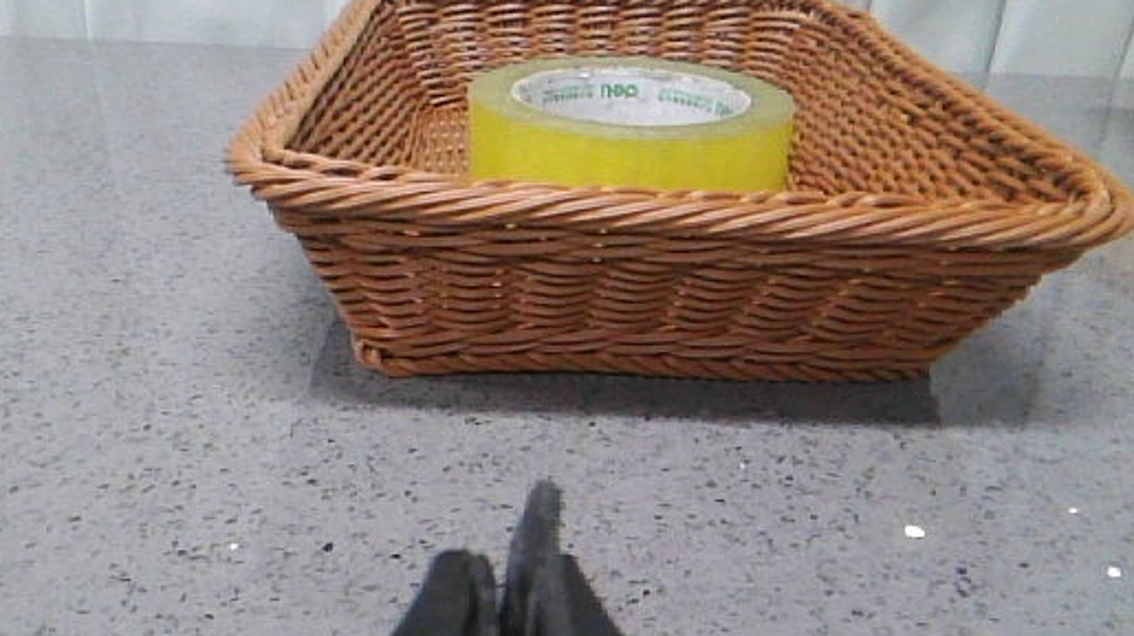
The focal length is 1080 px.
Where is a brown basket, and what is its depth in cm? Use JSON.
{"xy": [692, 280], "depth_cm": 28.0}
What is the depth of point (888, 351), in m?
0.31
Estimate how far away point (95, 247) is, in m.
0.40
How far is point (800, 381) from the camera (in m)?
0.32
